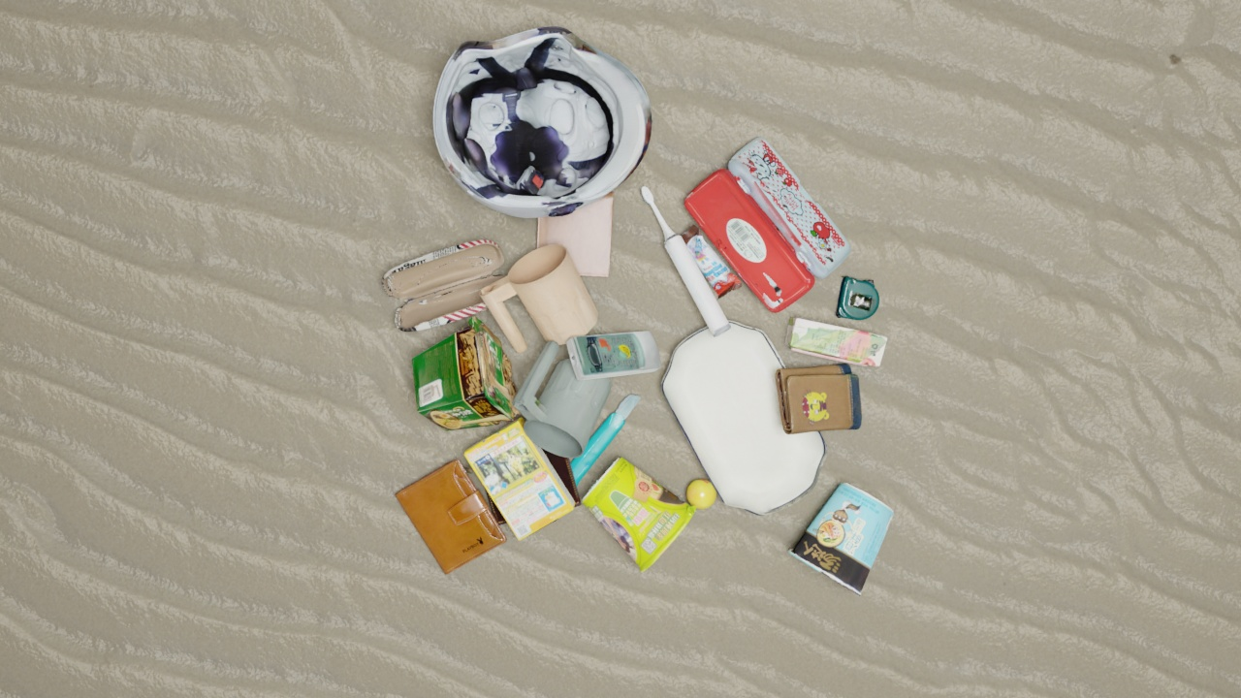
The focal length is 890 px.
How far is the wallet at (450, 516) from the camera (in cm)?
119.6
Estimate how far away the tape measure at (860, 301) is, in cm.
118.9
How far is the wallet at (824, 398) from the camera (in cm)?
116.8
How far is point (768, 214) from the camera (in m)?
1.13
